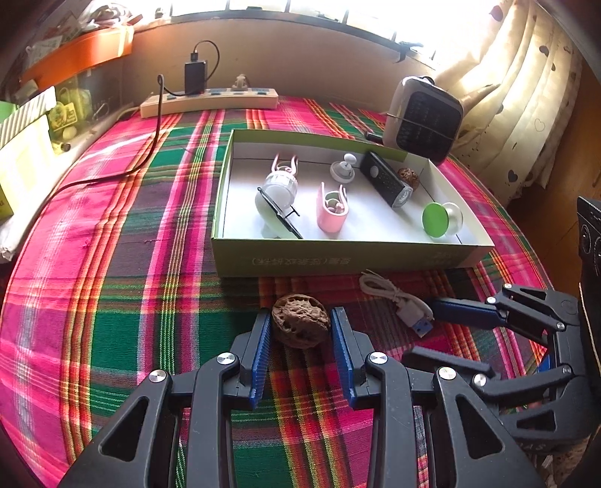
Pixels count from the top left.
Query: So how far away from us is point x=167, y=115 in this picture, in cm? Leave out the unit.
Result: 29.5
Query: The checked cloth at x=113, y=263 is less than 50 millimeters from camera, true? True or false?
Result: False.
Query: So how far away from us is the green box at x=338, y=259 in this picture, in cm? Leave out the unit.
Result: 13.6
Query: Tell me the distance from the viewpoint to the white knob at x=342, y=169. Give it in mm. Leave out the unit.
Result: 209
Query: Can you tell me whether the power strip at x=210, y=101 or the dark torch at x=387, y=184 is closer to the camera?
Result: dark torch
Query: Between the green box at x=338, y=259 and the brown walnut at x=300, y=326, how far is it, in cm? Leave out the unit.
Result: 4.9
